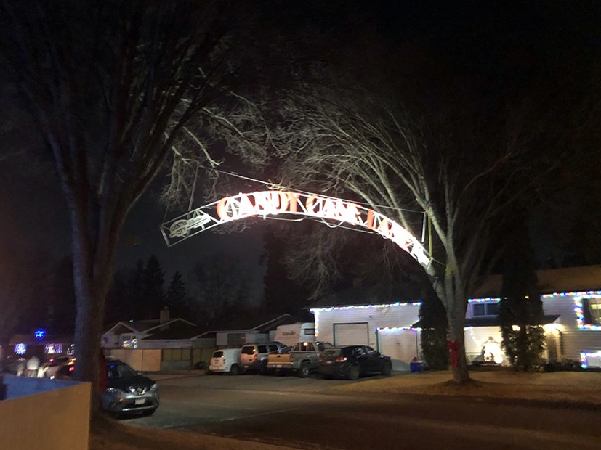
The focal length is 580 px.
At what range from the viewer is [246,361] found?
32874mm

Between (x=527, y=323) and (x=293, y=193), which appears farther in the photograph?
(x=527, y=323)

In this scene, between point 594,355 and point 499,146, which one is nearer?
point 499,146

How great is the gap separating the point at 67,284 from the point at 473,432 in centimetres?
6995

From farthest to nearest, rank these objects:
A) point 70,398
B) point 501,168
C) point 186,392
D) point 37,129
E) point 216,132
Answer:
point 186,392, point 501,168, point 216,132, point 37,129, point 70,398

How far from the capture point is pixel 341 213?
1955 cm

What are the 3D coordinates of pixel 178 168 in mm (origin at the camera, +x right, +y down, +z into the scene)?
(-3440, -1608, 16247)

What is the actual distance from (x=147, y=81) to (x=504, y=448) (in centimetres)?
1002

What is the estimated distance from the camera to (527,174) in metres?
19.1

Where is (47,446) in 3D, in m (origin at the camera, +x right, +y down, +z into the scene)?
(-2.67, 2.34, 6.06)

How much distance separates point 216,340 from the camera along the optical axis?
1813 inches

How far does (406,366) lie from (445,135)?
17.0m

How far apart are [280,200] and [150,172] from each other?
5844 millimetres

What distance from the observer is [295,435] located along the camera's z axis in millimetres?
12108

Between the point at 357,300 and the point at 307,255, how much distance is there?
11198 mm

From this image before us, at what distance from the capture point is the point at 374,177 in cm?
2143

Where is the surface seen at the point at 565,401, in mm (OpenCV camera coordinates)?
(7524, 4999, 16463)

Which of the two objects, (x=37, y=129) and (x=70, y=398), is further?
(x=37, y=129)

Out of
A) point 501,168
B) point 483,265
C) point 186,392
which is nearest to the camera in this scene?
point 501,168

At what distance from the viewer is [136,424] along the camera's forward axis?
13974 millimetres

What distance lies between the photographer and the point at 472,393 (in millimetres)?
18437

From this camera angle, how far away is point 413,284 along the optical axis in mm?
34288

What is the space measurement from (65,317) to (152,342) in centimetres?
3042
